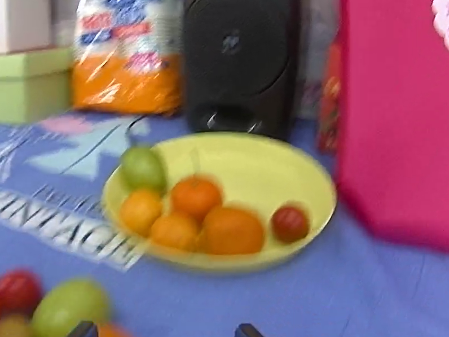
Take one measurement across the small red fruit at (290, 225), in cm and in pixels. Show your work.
Real span: about 2.7 cm
Opposite edges: (281, 206), (298, 240)
Span in pixels = sqrt((298 - 281)^2 + (240 - 206)^2) = 38 px
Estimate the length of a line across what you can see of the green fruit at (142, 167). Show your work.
Real span: about 4.1 cm
Opposite edges: (119, 163), (166, 173)
Span in pixels = sqrt((166 - 119)^2 + (173 - 163)^2) = 48 px
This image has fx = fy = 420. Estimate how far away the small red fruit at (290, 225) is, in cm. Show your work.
Distance = focal length * real span / span in pixels = 420 * 2.7 / 38 = 29.8 cm
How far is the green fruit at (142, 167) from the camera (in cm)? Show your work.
Distance = focal length * real span / span in pixels = 420 * 4.1 / 48 = 35.9 cm
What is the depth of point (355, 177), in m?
0.27
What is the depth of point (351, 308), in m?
0.24
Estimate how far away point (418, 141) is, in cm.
26.2
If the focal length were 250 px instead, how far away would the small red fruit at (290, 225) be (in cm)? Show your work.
Distance = focal length * real span / span in pixels = 250 * 2.7 / 38 = 17.8 cm
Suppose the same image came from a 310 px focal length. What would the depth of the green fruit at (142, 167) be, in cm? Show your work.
Distance = focal length * real span / span in pixels = 310 * 4.1 / 48 = 26.5 cm
